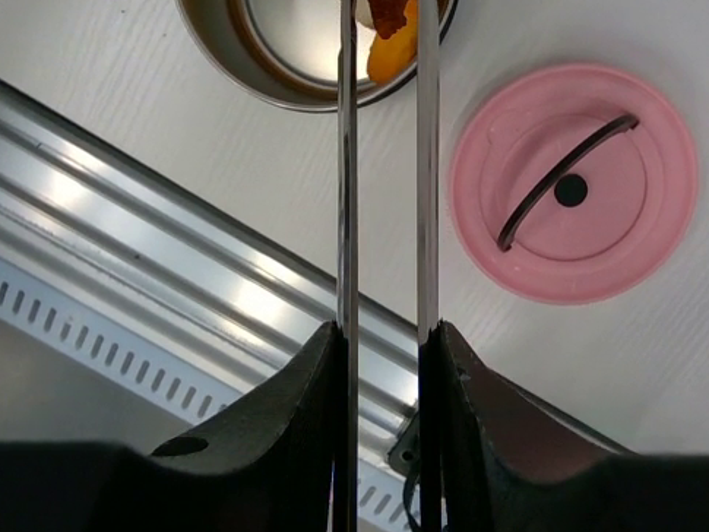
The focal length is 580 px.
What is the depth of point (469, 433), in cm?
8.0
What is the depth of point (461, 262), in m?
0.321
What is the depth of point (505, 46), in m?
0.286
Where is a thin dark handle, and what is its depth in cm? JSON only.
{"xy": [624, 123], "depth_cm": 26.3}
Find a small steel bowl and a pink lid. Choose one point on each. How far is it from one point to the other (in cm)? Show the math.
Small steel bowl: at (263, 21), depth ≈ 28.7 cm
Pink lid: at (598, 233), depth ≈ 29.3 cm
Difference in the image plane ≈ 20.1 cm
Depth difference = 29.3 − 28.7 = 0.6 cm
Straight-line distance = √(difference in the image plane² + depth difference²) = √(20.1² + 0.6²) = 20.1 cm
